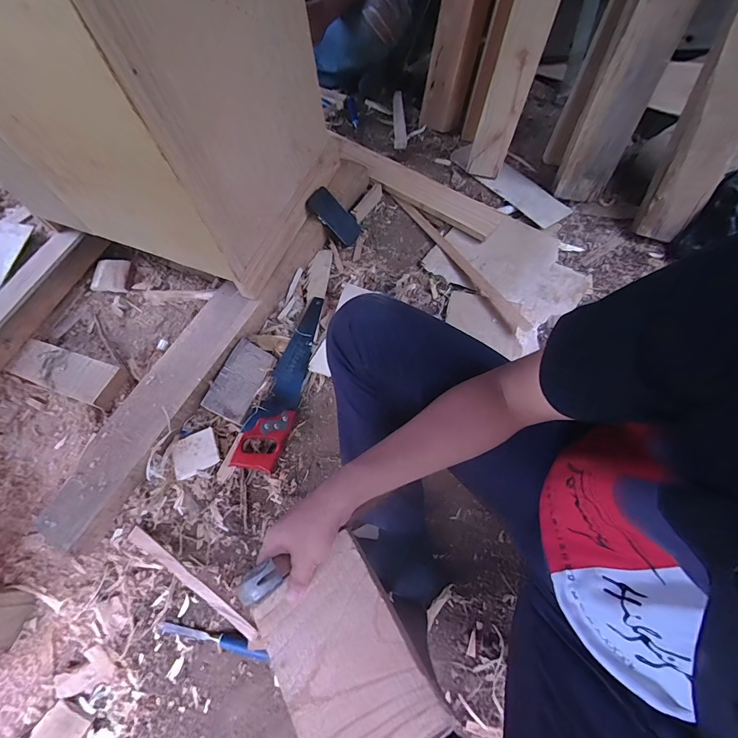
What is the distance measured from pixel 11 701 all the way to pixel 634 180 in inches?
72.21

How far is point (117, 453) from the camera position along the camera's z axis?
29.40 inches

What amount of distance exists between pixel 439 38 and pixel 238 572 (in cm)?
136.1

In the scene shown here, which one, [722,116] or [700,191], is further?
[700,191]

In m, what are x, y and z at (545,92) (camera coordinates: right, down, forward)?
(0.597, -0.933, 1.272)

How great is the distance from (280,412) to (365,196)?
0.635 meters

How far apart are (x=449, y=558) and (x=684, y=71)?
158.1cm

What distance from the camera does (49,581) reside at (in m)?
0.740

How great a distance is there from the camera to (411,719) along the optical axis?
1.053 ft

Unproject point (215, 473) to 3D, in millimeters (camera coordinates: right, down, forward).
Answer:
(-313, 213, 770)

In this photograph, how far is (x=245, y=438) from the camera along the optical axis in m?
0.779

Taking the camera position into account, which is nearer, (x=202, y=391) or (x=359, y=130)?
(x=202, y=391)

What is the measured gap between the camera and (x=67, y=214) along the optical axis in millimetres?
861

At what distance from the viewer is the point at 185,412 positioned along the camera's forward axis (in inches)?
31.62

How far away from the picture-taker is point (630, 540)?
308 mm

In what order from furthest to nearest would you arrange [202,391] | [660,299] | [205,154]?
[202,391] > [205,154] > [660,299]

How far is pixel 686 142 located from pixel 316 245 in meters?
0.908

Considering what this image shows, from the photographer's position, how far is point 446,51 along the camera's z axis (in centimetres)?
100.6

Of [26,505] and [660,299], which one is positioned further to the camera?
[26,505]

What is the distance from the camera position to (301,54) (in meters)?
0.742

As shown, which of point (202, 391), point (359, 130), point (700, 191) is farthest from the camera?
point (359, 130)

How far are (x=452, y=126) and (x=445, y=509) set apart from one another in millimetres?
1084

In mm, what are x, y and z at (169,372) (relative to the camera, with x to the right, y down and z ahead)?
(-431, 8, 815)
